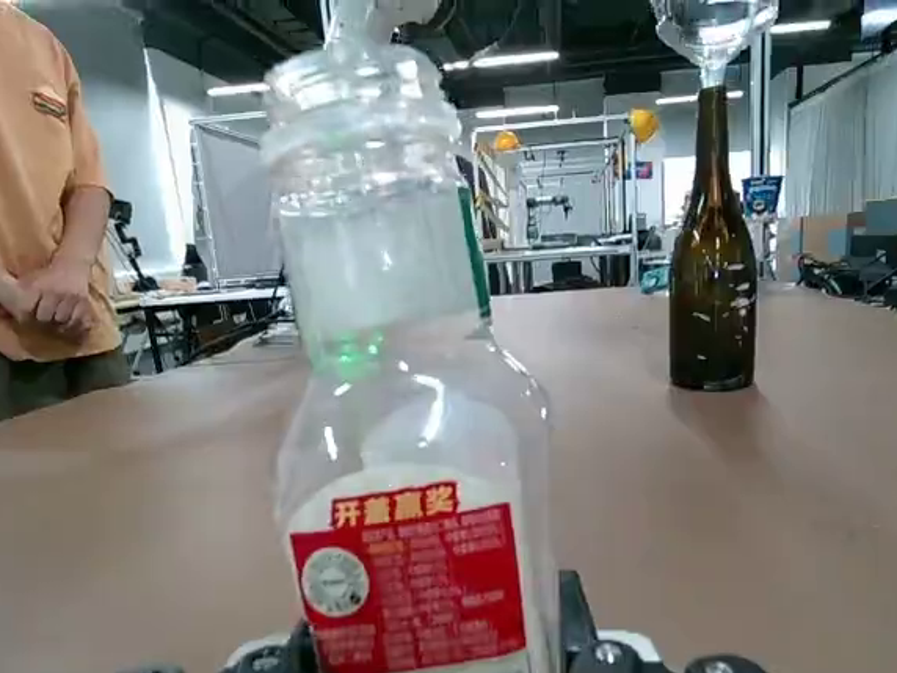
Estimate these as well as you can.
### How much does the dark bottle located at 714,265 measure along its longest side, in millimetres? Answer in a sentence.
Lengthwise, the dark bottle located at 714,265 comes in at around 292 mm.

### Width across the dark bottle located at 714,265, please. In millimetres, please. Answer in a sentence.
The real-world width of the dark bottle located at 714,265 is close to 69 mm.

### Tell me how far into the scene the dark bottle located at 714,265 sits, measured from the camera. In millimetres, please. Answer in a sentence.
From where the picture was taken, the dark bottle located at 714,265 is about 594 mm away.

